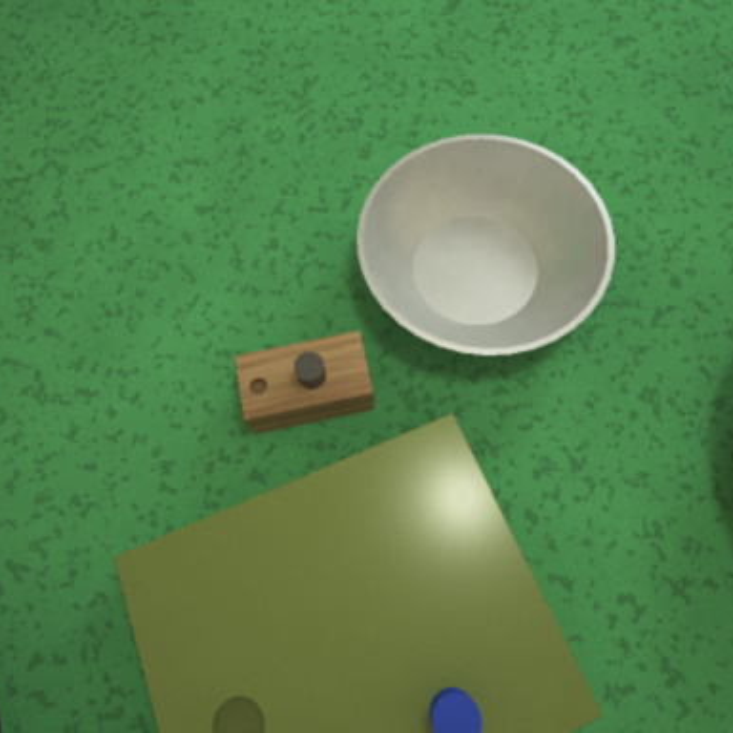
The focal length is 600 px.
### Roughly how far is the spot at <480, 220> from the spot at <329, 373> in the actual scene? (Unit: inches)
5.1in

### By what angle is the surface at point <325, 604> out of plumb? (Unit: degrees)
90 deg

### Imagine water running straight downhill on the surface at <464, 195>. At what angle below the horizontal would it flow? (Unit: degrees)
42 deg

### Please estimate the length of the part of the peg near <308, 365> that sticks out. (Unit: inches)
0.5in

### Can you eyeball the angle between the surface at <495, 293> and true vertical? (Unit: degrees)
90 deg

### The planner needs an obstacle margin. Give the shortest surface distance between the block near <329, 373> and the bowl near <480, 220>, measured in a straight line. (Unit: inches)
0.6in

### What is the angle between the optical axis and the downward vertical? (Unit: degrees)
20 deg

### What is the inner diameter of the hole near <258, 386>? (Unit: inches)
0.3in

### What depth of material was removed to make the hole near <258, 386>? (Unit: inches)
0.2in

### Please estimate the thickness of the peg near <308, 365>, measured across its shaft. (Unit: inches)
0.5in

